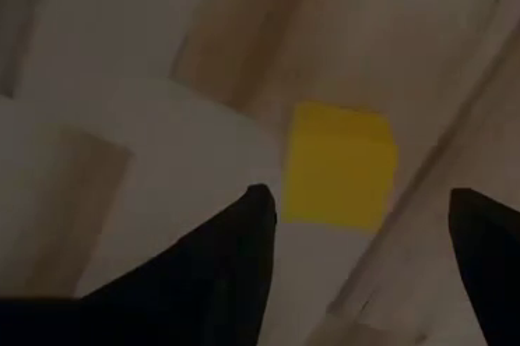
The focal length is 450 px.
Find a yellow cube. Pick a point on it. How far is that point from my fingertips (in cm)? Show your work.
Where the fingertips would meet: pixel (370, 211), depth ≈ 11.0 cm
Yellow cube: pixel (343, 149), depth ≈ 12.7 cm
Forward = object depth - fingertip depth = 12.7 - 11.0 = 1.7 cm
Right of the fingertips ≈ -0.6 cm
Down from the fingertips ≈ -1.4 cm
Distance = sqrt(forward^2 + right^2 + down^2) = sqrt(1.7^2 + (-0.6)^2 + (-1.4)^2) = 2.3 cm
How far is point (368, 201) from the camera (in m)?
0.133
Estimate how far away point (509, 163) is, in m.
0.167
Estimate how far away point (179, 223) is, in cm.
16.6
